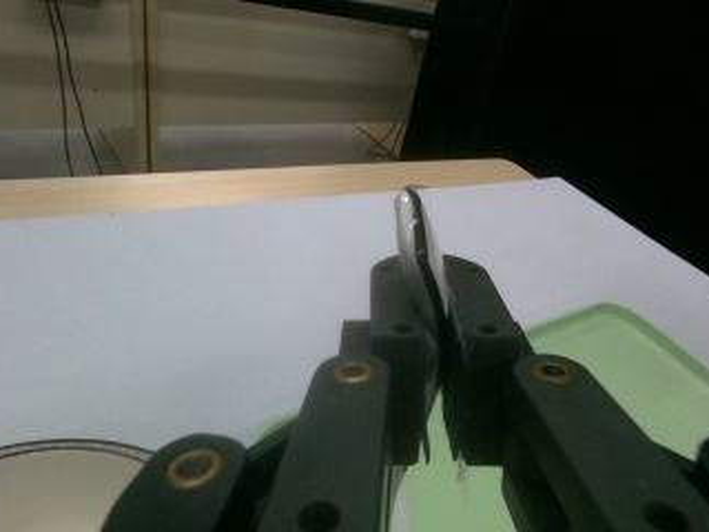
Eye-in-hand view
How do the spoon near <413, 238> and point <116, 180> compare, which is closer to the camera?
The spoon near <413, 238>
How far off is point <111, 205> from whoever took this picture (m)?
0.435 meters
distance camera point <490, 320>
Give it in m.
0.081 meters
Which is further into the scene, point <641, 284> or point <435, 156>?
Point <435, 156>
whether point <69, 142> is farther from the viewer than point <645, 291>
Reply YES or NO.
YES
